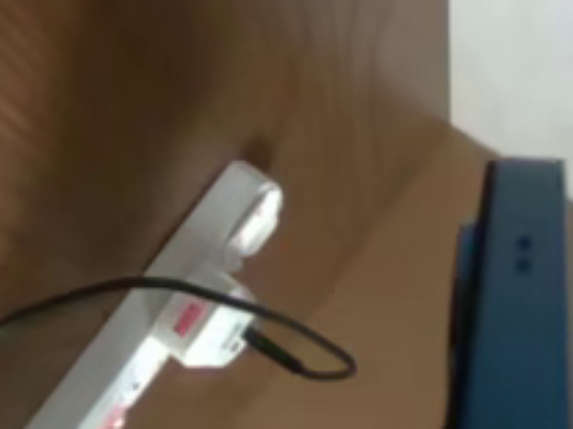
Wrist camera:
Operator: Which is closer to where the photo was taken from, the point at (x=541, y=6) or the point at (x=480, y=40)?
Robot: point at (x=541, y=6)
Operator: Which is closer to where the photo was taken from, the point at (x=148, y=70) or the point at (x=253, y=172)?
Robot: point at (x=148, y=70)
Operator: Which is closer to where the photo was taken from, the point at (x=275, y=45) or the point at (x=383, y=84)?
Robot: point at (x=275, y=45)
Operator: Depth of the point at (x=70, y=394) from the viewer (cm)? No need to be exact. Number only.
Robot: 50
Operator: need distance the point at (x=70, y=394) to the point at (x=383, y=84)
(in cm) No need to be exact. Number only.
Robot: 32
